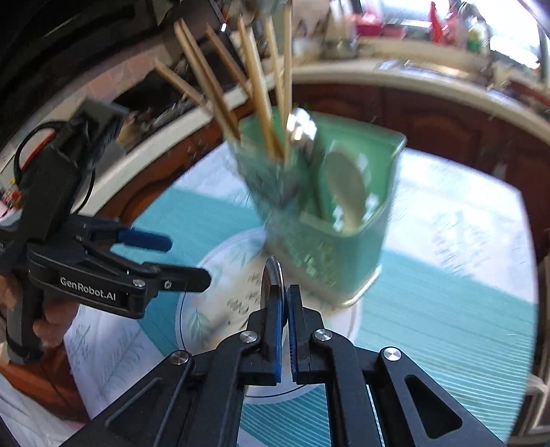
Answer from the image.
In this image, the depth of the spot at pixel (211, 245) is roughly 27.8cm.
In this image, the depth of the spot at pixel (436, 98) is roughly 42.4cm.
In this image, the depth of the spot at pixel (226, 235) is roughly 28.3cm.
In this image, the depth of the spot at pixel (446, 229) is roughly 20.1cm.
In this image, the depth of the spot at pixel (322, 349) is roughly 6.7cm.
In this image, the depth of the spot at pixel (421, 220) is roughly 22.0cm.
